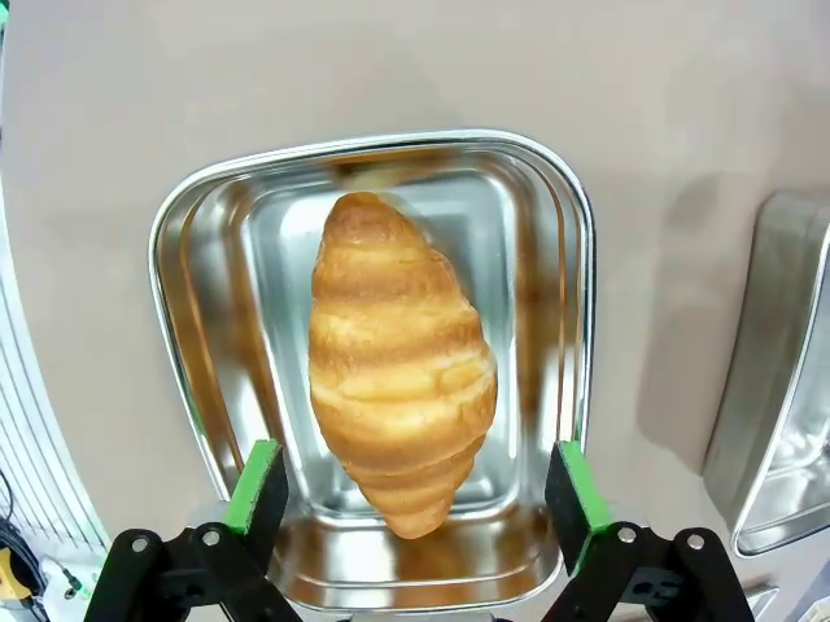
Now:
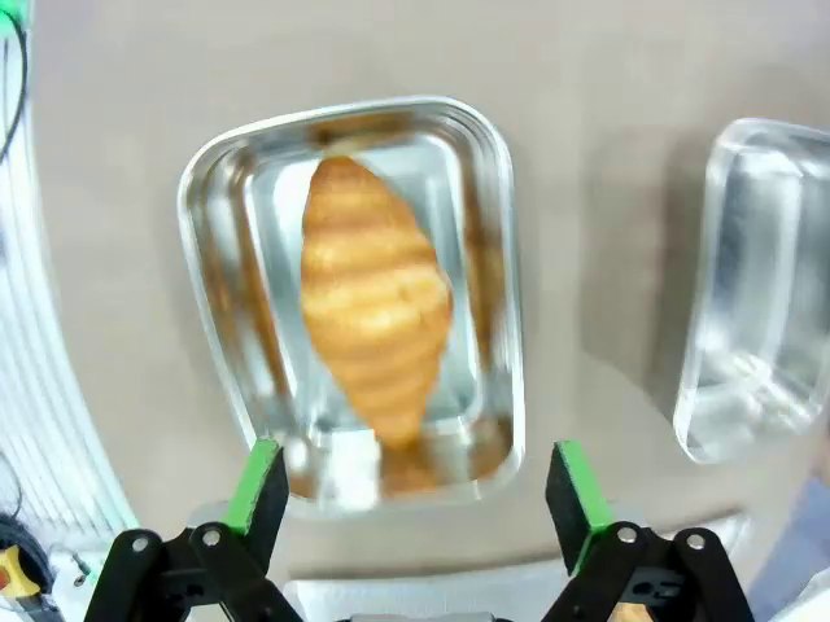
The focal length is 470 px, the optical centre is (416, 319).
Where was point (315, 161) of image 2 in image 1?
[333, 196]
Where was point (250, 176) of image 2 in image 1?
[250, 210]
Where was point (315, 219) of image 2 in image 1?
[330, 278]
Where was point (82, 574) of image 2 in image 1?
[72, 587]
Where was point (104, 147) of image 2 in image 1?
[80, 157]
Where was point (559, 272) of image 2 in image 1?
[624, 344]
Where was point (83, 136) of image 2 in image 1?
[58, 143]
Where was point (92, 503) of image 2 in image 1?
[84, 518]
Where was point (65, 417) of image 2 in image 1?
[57, 431]
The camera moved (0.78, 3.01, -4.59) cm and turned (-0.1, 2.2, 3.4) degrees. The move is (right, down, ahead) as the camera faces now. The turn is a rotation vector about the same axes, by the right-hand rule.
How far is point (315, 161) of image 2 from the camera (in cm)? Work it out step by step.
In image 1: (333, 196)
Lens distortion: too large to triangulate
Estimated depth ≈ 21.3 cm
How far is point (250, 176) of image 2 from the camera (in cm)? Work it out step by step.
In image 1: (250, 210)
Lens distortion: too large to triangulate
Estimated depth ≈ 21.1 cm
